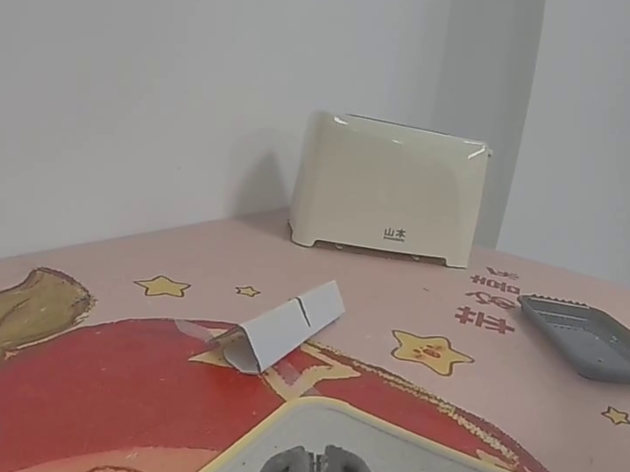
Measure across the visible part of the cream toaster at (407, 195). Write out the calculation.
Real span ≈ 23.2 cm
Edge pixels: (297, 174), (479, 209)
Span in the image = √((479 - 297)² + (209 - 174)²) = 185 px
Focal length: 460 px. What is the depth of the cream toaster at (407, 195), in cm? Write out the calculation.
Depth = focal length · real span / span in the image = 460 · 23.2 / 185 = 57.7 cm
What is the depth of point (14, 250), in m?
0.336
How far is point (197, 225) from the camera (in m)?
0.536
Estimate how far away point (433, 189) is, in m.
0.545
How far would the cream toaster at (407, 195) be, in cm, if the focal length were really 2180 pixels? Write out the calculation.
Depth = focal length · real span / span in the image = 2180 · 23.2 / 185 = 273.4 cm
